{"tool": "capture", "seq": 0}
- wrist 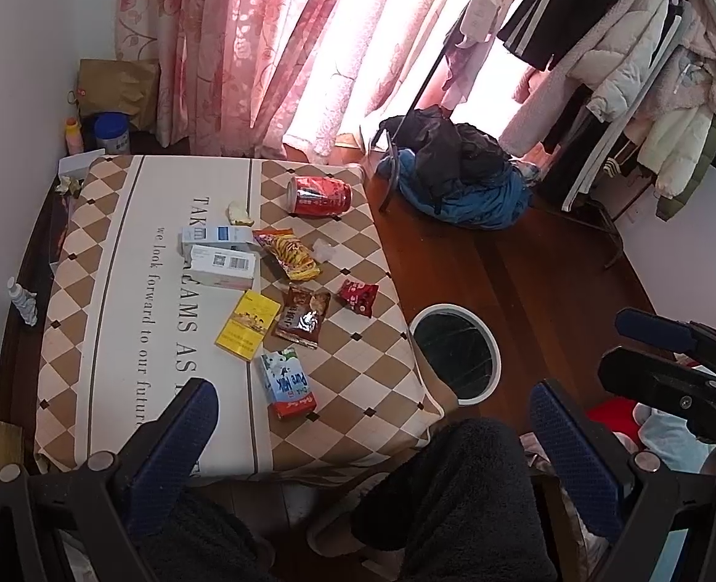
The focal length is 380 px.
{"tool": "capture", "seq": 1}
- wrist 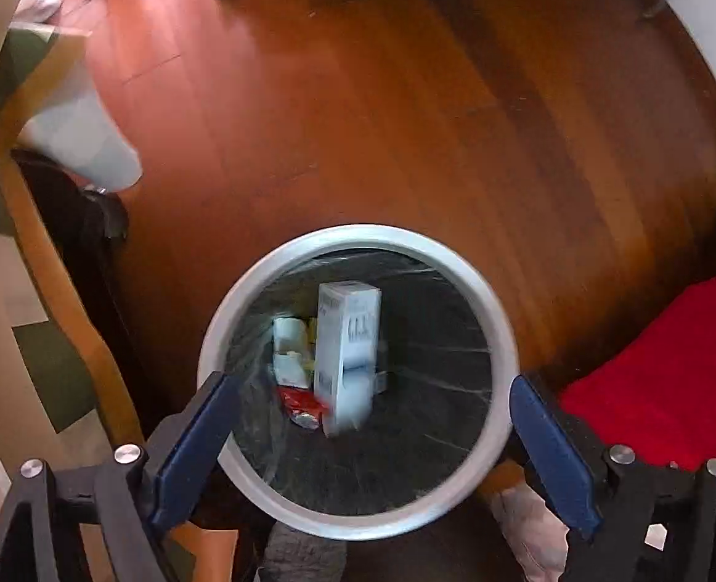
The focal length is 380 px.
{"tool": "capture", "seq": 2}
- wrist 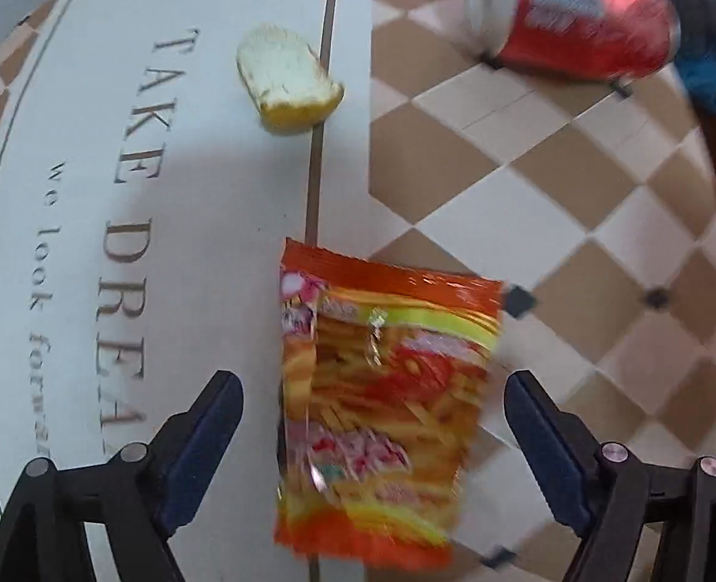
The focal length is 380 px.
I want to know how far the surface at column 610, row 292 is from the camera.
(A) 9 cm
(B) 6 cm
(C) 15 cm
(C) 15 cm
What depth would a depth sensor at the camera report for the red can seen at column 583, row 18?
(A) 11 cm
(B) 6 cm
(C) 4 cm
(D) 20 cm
(A) 11 cm
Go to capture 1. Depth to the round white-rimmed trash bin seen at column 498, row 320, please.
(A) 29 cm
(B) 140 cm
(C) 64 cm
(A) 29 cm
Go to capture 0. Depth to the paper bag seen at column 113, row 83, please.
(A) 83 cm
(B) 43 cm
(A) 83 cm
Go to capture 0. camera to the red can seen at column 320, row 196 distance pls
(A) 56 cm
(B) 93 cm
(A) 56 cm
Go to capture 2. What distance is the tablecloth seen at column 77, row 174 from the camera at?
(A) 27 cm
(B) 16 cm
(B) 16 cm
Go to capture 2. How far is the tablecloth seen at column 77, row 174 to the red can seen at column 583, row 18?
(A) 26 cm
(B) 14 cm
(A) 26 cm
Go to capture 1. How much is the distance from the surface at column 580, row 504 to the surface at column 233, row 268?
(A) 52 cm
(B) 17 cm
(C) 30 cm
(A) 52 cm
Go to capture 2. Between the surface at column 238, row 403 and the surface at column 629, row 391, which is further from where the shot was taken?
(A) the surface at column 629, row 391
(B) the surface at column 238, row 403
(A) the surface at column 629, row 391
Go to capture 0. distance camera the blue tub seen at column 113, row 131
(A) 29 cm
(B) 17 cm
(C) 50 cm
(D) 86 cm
(D) 86 cm
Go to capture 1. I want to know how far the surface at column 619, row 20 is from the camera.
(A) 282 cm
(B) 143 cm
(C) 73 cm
(C) 73 cm
